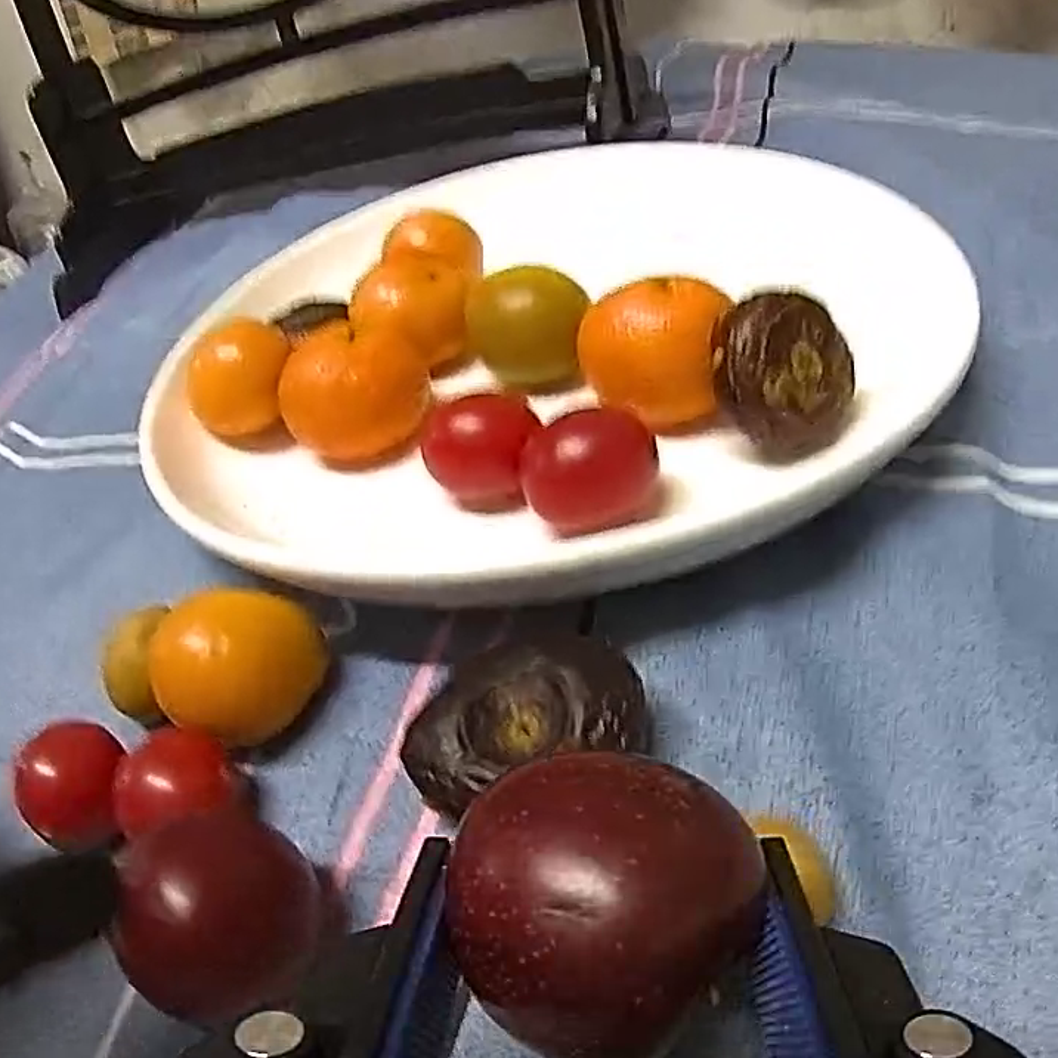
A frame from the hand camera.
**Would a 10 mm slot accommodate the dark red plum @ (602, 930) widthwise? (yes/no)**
No.

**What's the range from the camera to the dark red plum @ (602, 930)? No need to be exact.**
From where the picture was taken, the dark red plum @ (602, 930) is about 93 mm away.

